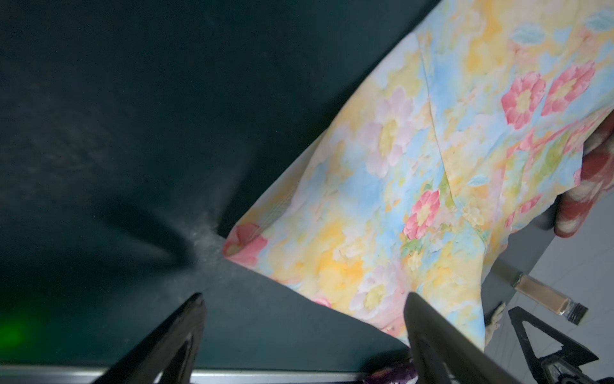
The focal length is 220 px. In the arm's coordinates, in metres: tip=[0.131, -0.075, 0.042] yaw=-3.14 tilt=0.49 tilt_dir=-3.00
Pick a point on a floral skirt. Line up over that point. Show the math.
Floral skirt: at (398, 199)
Where the gripper would land: (279, 269)
Offset right in the picture ≈ 0.095 m
Offset up in the picture ≈ 0.015 m
Picture right, in the arm's axes = (cos(yaw), sin(yaw)) = (cos(-3.14), sin(-3.14)) = (-1.000, -0.002)
Picture up, in the arm's axes = (-sin(yaw), cos(yaw)) = (0.002, -1.000)
Move = offset right · picture right + offset up · picture up = 0.095 · (-1.000, -0.002) + 0.015 · (0.002, -1.000) = (-0.095, -0.015) m
New position = tip + move = (0.131, -0.075) + (-0.095, -0.015) = (0.036, -0.090) m
Length of the move = √((-0.095)² + (-0.015)²) = 0.096 m
Lined up before moving (within 0.02 m)? 0.096 ≥ 0.02, so no
